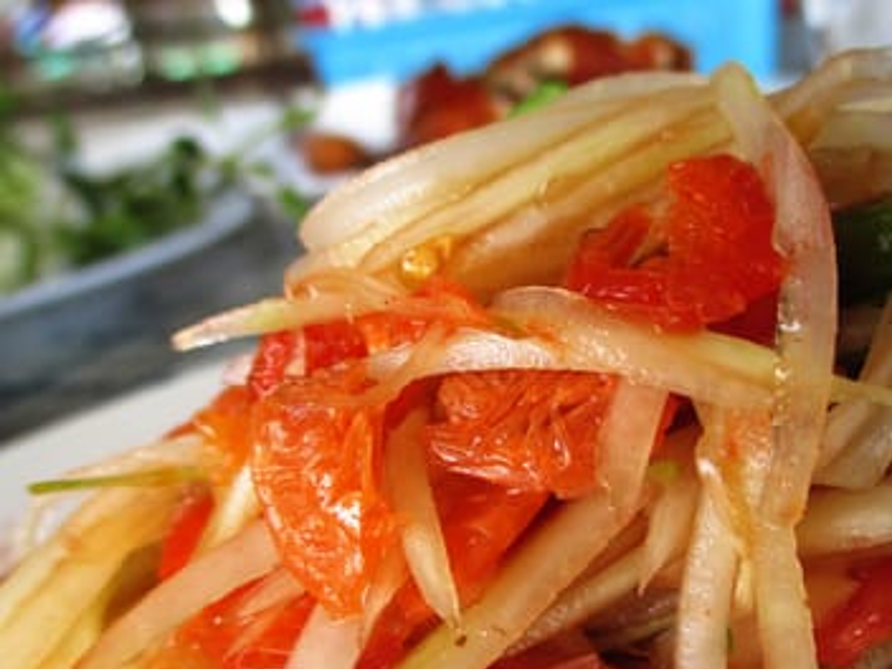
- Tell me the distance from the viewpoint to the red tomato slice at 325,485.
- About 8.7 inches
